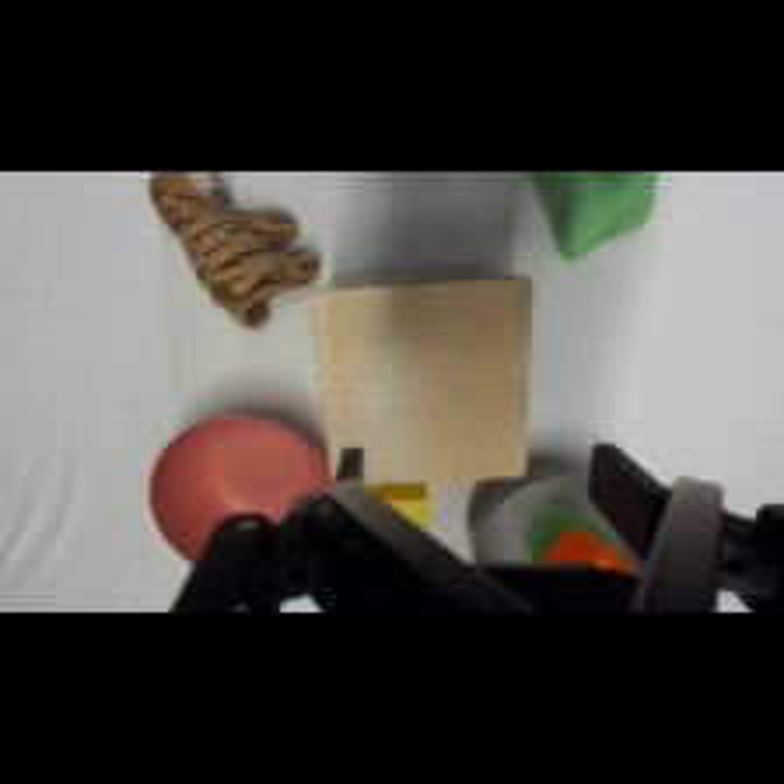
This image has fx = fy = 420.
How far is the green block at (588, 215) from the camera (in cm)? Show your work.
Actual span ≈ 8.1 cm
Edges: (551, 215), (649, 215)
Span in pixels = 649 - 551 = 98 px
Distance = focal length * actual span / span in pixels = 420 * 8.1 / 98 = 34.7 cm
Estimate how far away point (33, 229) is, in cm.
37.3
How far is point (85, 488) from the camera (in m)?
0.448
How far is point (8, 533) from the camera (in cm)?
46.3
